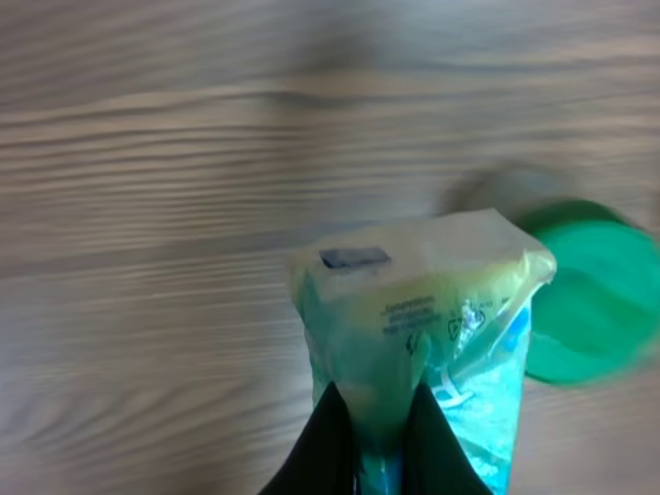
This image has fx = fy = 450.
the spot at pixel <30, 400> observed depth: 29.0cm
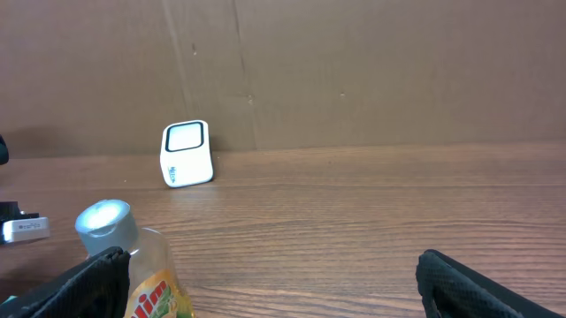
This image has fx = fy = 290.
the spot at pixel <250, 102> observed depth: 61.7cm
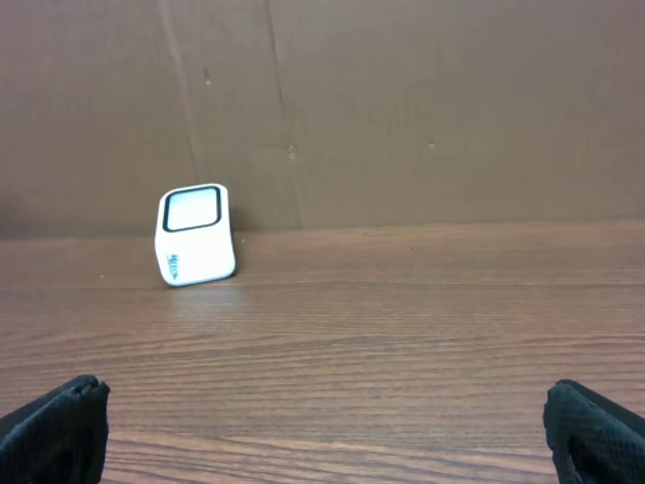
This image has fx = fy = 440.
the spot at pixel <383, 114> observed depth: 56.9cm
